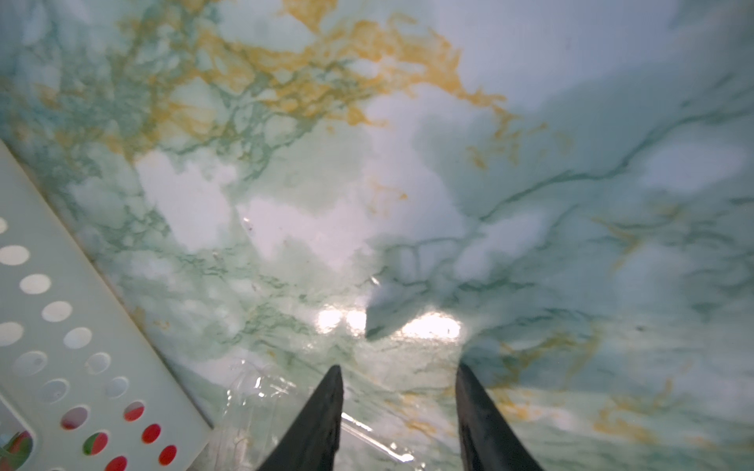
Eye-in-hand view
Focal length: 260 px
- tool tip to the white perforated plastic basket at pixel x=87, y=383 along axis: 1.9 cm.
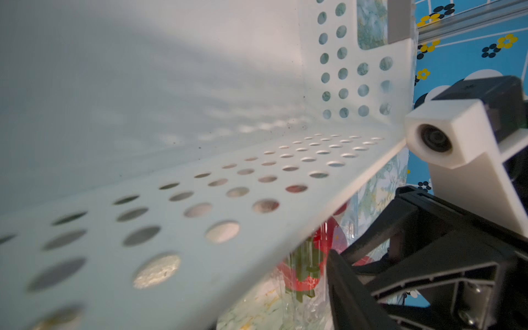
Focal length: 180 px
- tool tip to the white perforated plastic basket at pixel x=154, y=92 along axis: 3.4 cm.
